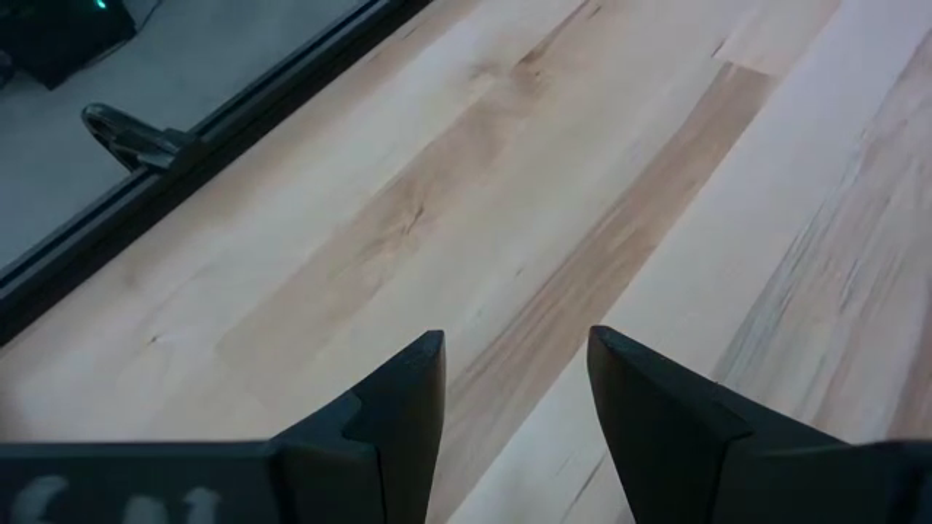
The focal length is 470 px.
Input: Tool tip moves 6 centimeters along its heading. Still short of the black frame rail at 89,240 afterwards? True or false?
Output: True.
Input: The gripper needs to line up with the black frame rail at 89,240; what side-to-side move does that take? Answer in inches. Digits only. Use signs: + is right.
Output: -8.3
